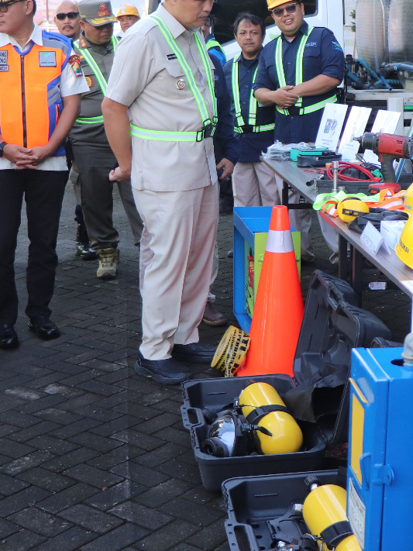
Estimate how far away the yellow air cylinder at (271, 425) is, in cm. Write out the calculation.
Edges: (253, 383), (286, 453)
Real size: about 30.9 cm
Size in pixels = sqrt((286 - 253)^2 + (453 - 383)^2) = 77 px
Focal length: about 890 px
Distance from the camera = focal length * real size / size in pixels = 890 * 30.9 / 77 = 357.2 cm
